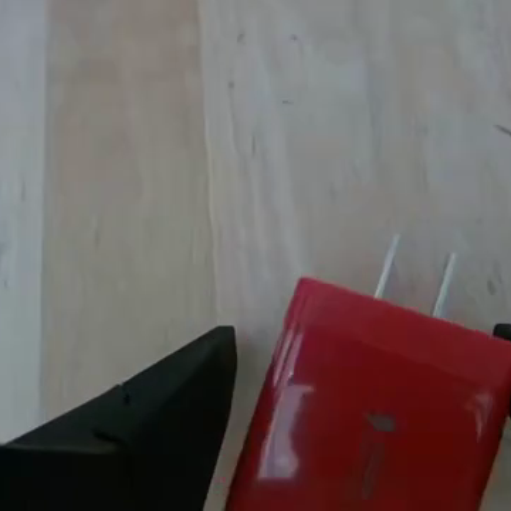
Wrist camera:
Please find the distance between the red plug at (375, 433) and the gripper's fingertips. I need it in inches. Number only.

1.2

